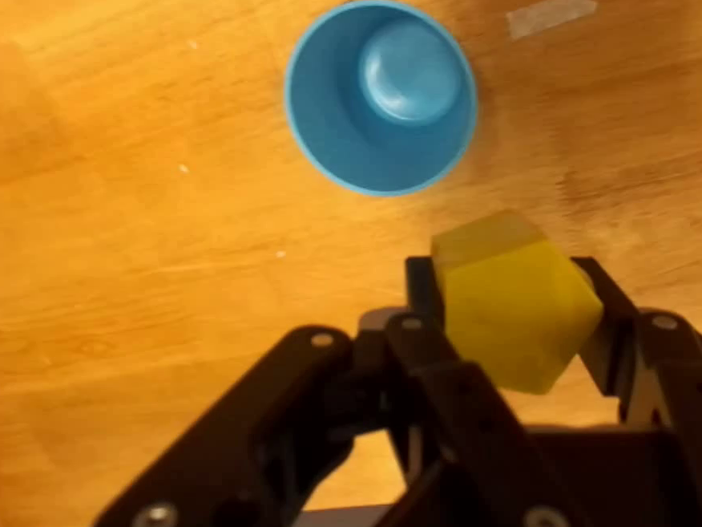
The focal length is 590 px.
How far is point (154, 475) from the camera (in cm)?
8.3
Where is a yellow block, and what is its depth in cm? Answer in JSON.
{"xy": [513, 315], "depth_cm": 14.3}
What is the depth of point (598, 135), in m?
0.315
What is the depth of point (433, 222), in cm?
35.3
